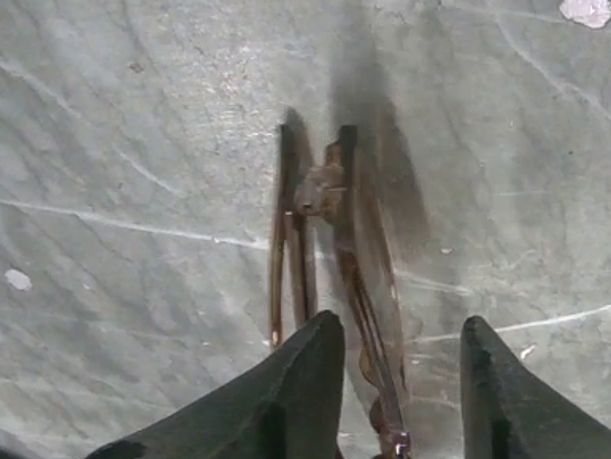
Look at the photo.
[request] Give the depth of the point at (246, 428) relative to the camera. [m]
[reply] 0.086 m
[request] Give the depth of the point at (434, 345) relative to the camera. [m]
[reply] 0.195 m
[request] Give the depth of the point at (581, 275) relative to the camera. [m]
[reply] 0.170 m
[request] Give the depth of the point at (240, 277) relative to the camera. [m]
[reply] 0.188 m
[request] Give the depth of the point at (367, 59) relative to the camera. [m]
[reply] 0.142 m
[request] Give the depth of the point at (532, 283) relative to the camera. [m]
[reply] 0.175 m
